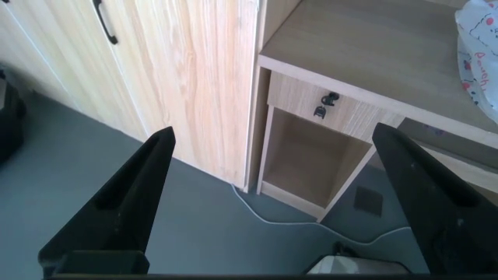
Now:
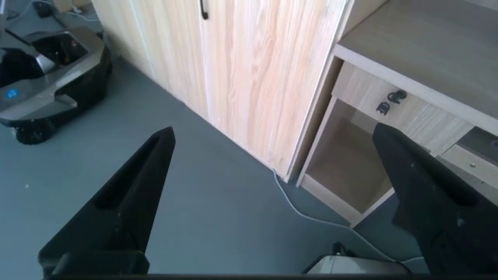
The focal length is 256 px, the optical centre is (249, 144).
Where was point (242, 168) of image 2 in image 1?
[198, 188]
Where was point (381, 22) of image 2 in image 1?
[300, 22]
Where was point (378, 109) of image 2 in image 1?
[315, 113]
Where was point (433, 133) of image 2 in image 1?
[370, 128]
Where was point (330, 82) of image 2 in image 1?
[263, 92]
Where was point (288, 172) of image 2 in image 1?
[245, 182]
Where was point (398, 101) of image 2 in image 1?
[332, 103]
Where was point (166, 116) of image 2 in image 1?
[103, 149]
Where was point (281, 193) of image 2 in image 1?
[243, 204]
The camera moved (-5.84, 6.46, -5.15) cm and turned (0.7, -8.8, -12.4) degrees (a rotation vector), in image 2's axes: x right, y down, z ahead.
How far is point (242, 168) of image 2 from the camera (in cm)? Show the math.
Match in image 1: (198, 188)
Lens distortion: small
With the camera's turn undone = (198, 188) rotated by (-0.7, 8.8, 12.4) degrees = (229, 183)
Disparity in y = 183 − 168 = 15 px
Pixels from centre = 183 − 144 = 39 px
Depth = (focal length × move down − pixels from centre × move ahead) / disparity = (256 × 6.46 − 39 × (-5.15)) / 15 = (1653.76 − (-200.85)) / 15 = 1854.61 / 15 = 123.6 cm
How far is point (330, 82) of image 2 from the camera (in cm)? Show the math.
Match in image 1: (263, 92)
Lens distortion: small
With the camera's turn undone = (263, 92) rotated by (-0.7, 8.8, 12.4) degrees = (314, 103)
Disparity in y = 103 − 82 = 21 px
Pixels from centre = 103 − 144 = -41 px
Depth = (focal length × move down − pixels from centre × move ahead) / disparity = (256 × 6.46 − (-41) × (-5.15)) / 21 = (1653.76 − 211.15) / 21 = 1442.61 / 21 = 68.7 cm
